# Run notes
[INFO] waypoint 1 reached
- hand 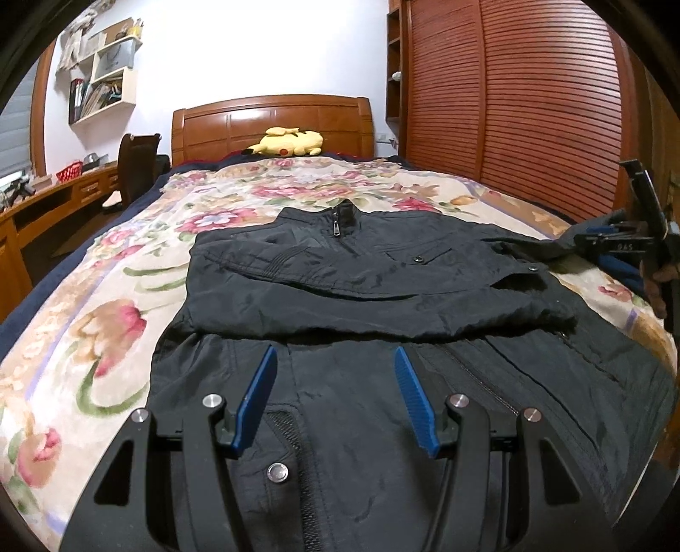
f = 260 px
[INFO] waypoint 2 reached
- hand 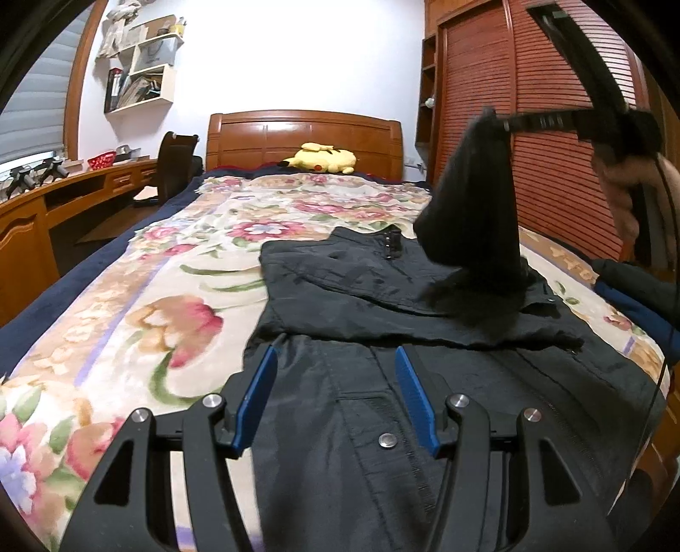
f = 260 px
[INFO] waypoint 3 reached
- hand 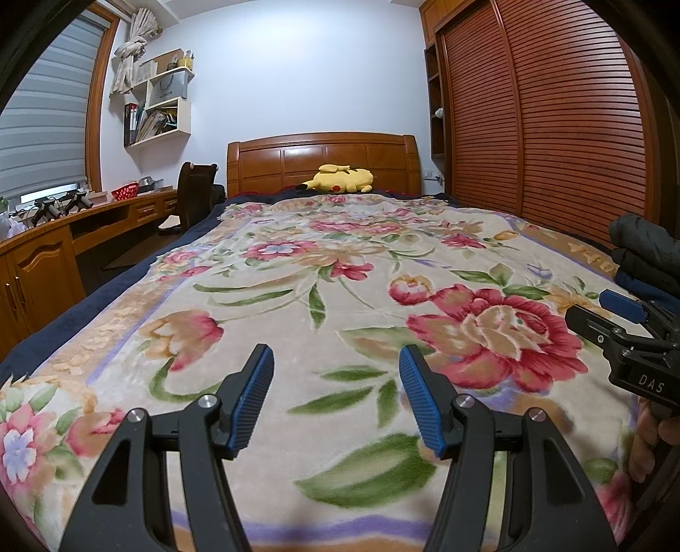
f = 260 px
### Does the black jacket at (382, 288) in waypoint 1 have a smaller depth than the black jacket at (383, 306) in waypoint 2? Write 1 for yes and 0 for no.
1

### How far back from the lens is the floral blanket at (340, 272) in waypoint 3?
approximately 52.5 centimetres

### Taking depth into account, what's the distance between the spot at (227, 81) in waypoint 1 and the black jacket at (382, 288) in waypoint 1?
approximately 194.0 centimetres

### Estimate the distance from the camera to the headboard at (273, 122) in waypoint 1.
approximately 150.3 centimetres

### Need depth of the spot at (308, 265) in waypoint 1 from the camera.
approximately 32.4 centimetres

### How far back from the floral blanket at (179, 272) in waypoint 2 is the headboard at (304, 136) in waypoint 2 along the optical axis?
approximately 121.2 centimetres

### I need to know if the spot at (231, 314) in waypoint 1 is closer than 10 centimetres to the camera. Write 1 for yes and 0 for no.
0

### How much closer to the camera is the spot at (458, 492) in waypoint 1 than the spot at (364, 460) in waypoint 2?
11.5 centimetres

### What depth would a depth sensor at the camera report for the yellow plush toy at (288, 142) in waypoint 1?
approximately 141.1 centimetres

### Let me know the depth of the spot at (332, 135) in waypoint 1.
approximately 164.2 centimetres

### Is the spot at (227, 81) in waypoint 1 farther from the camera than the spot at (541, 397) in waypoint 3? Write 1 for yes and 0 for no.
1

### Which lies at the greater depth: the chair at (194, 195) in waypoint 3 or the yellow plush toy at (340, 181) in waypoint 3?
the yellow plush toy

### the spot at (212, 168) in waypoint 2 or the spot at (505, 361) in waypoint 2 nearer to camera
the spot at (505, 361) in waypoint 2

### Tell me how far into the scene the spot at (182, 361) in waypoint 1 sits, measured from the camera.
approximately 19.8 centimetres

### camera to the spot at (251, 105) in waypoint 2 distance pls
approximately 151.1 centimetres

